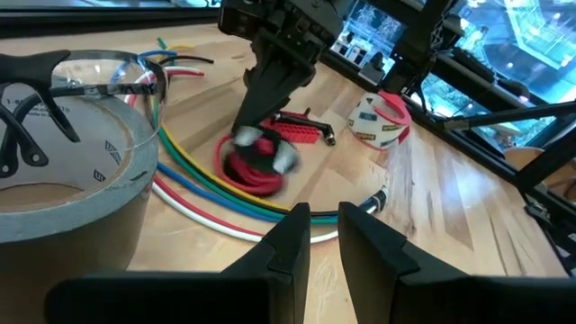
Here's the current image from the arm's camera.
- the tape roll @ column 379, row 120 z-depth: 43 centimetres
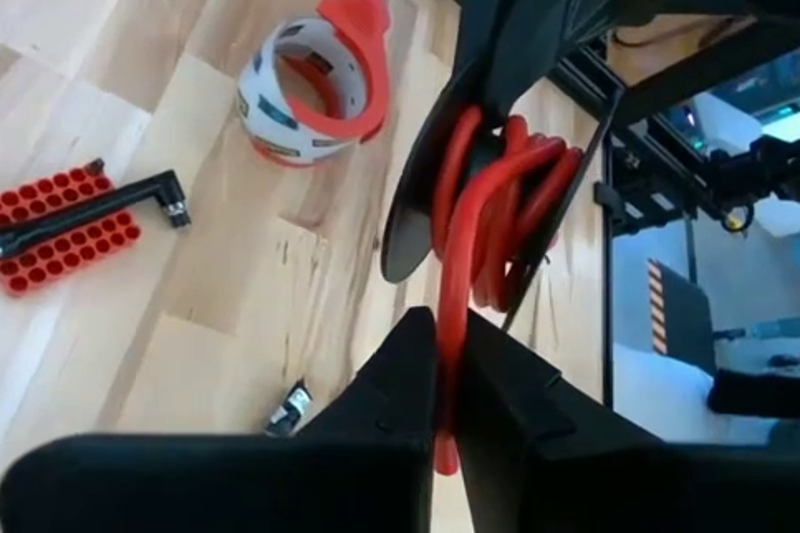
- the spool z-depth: 36 centimetres
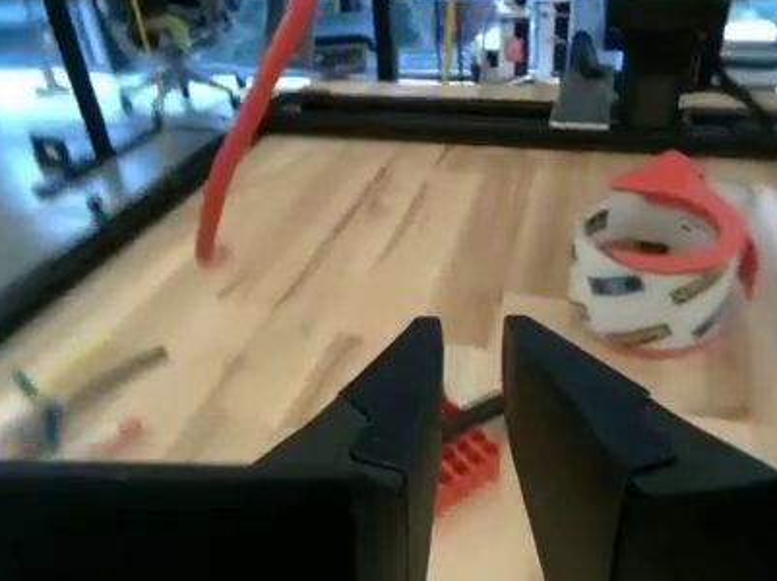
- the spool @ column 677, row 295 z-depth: 30 centimetres
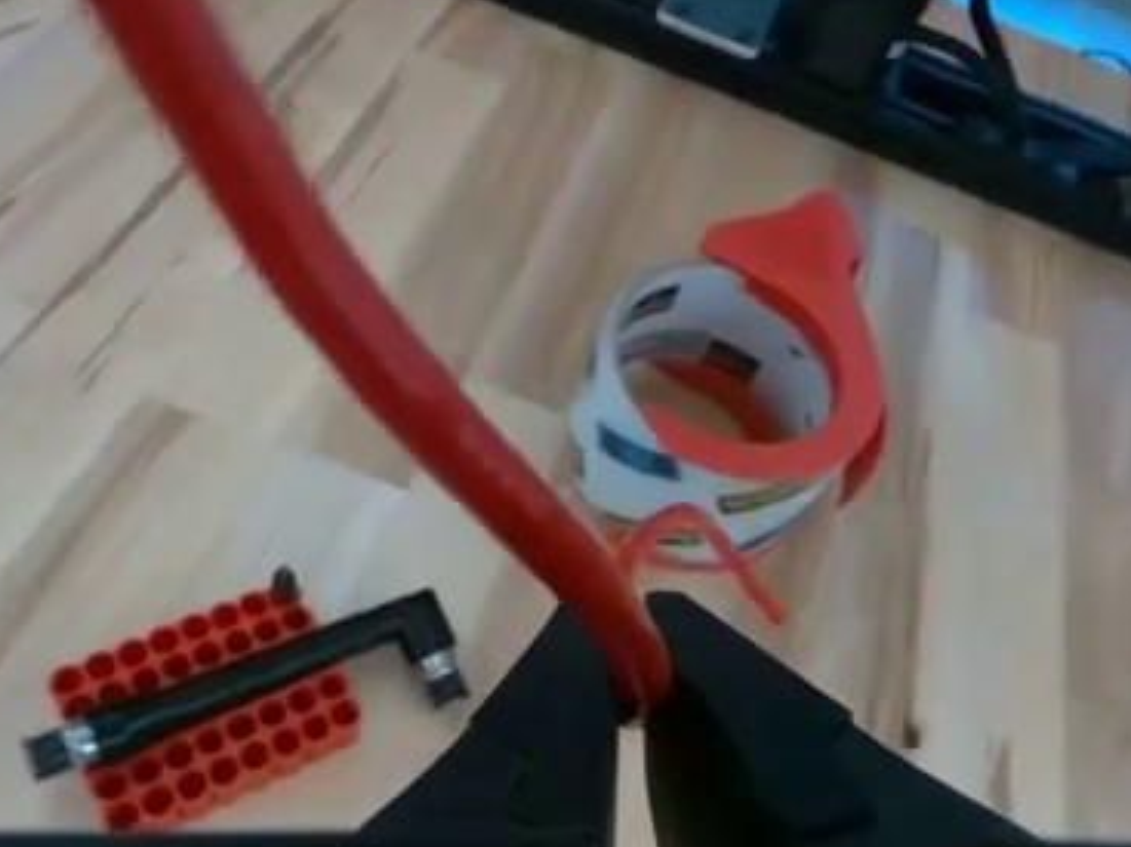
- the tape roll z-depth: 33 centimetres
